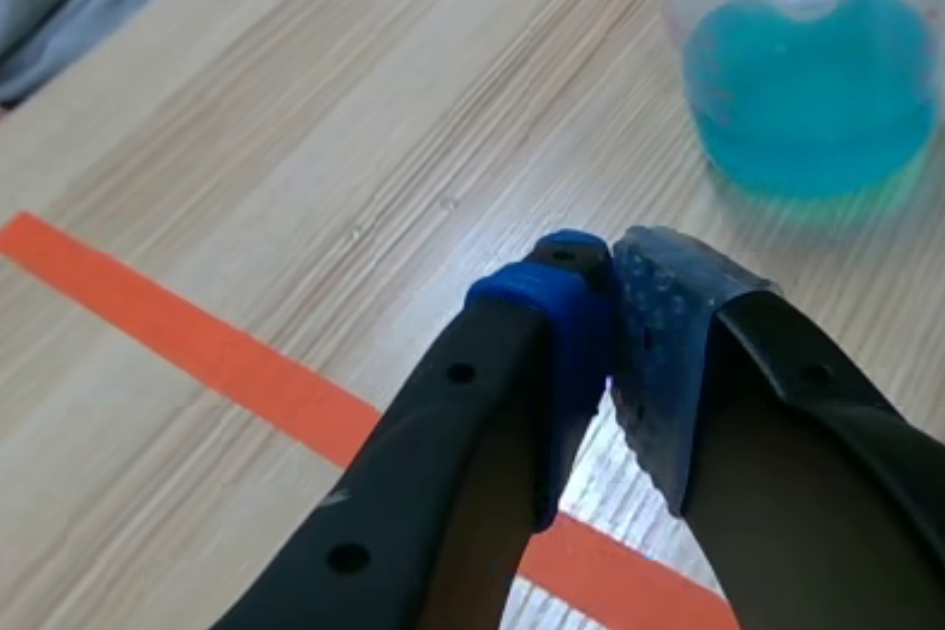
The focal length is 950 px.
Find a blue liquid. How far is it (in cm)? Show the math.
Pixel: (821, 107)
Edge pixels: (691, 105), (935, 86)
Size in the image = sqrt((935 - 691)^2 + (105 - 86)^2) = 245 px
Actual size ≈ 7.0 cm
Depth = focal length * actual size / size in the image = 950 * 7.0 / 245 = 27.1 cm
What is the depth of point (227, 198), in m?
0.356
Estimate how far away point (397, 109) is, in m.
0.370
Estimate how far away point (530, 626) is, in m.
0.229
